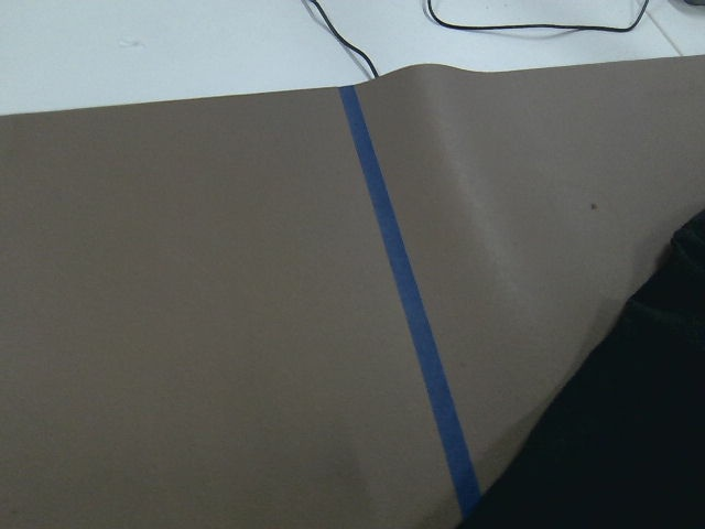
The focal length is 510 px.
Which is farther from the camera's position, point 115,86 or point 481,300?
point 115,86

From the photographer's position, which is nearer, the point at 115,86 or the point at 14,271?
the point at 14,271

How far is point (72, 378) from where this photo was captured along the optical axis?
0.721 feet

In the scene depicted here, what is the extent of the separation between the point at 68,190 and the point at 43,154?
1.18 inches

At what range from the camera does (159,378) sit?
0.732 ft

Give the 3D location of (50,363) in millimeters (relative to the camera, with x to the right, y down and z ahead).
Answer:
(-132, 42, 222)

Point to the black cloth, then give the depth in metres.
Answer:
(617, 442), 0.221 metres

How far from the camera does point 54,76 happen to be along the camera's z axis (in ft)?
1.453

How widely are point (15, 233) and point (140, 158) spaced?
72 mm

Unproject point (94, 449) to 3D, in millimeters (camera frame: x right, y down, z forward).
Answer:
(-104, 73, 206)

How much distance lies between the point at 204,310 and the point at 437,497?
0.432 feet

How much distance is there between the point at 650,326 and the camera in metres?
0.249

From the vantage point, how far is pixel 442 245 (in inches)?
10.64

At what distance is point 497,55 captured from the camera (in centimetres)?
51.9

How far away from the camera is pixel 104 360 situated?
22.5 centimetres

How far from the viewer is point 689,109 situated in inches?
13.45

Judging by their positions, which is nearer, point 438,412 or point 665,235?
point 438,412

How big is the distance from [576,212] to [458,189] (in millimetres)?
68
